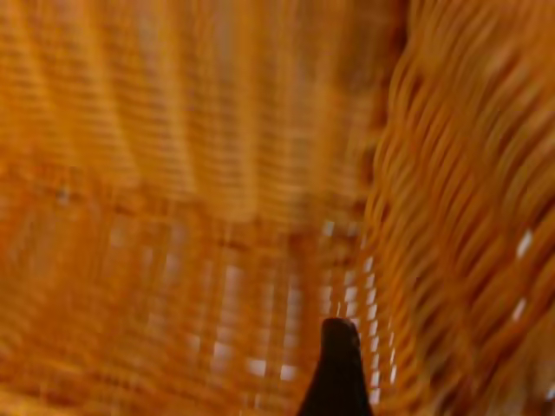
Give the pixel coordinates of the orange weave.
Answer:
(173, 173)

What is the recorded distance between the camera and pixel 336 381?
0.313ft

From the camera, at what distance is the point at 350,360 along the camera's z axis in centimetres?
10.3

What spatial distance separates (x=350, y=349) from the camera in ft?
0.352
